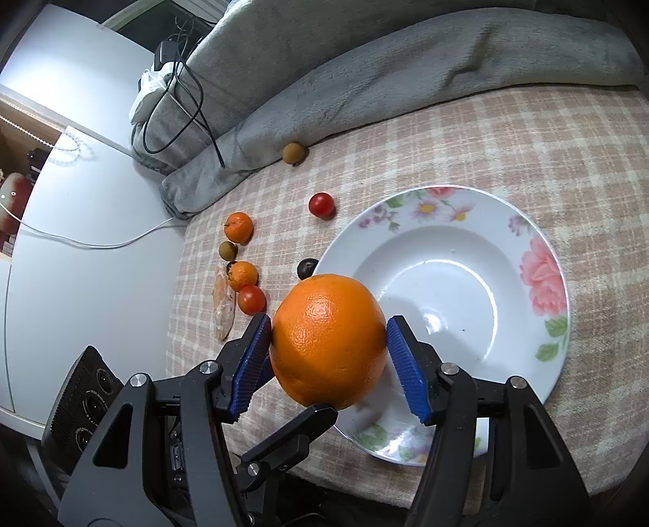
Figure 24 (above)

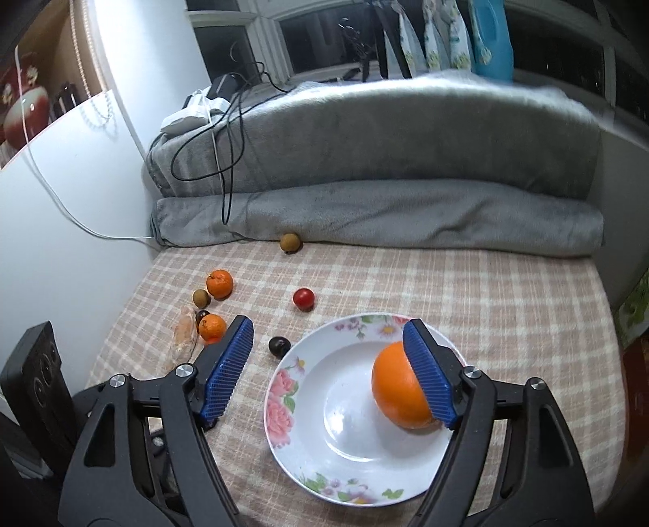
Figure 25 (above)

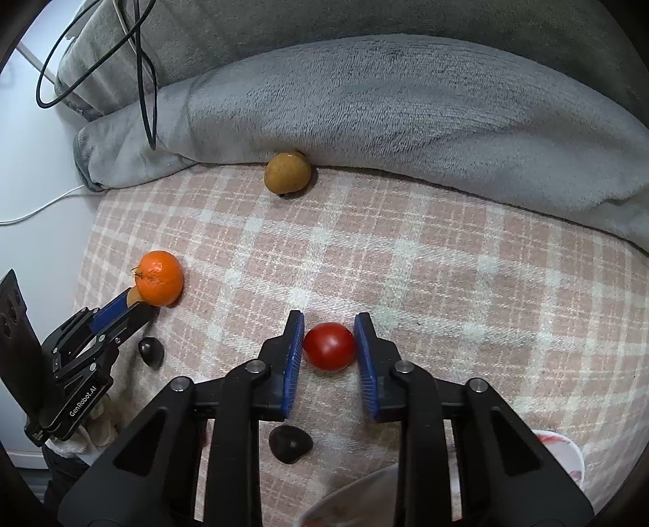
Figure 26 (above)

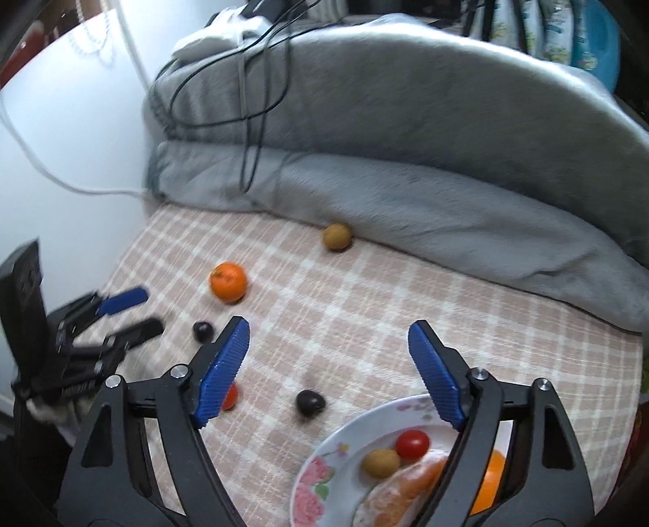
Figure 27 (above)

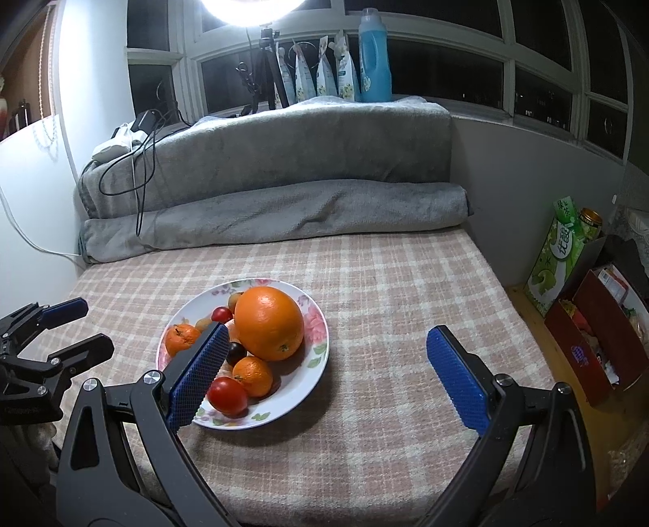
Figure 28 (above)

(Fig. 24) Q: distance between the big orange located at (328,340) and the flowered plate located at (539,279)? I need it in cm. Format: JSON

{"answer_cm": 12.1}

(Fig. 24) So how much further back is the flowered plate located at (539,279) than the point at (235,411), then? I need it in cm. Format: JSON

{"answer_cm": 4.1}

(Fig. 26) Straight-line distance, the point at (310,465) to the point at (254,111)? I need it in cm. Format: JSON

{"answer_cm": 21.4}

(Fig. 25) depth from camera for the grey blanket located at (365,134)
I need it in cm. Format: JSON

{"answer_cm": 29.0}

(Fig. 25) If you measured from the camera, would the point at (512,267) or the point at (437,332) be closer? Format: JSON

{"answer": "point at (437,332)"}

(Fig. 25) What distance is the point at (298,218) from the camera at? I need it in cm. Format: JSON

{"answer_cm": 35.5}

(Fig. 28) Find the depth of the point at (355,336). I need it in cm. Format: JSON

{"answer_cm": 25.0}

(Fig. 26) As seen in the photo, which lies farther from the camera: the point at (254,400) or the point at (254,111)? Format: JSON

{"answer": "point at (254,111)"}

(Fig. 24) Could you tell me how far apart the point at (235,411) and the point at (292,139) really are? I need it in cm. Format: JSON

{"answer_cm": 30.1}

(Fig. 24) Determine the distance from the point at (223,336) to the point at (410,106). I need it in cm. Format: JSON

{"answer_cm": 34.5}

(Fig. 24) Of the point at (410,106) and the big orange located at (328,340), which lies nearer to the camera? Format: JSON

{"answer": "big orange located at (328,340)"}

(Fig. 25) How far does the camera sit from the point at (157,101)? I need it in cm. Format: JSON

{"answer_cm": 41.0}

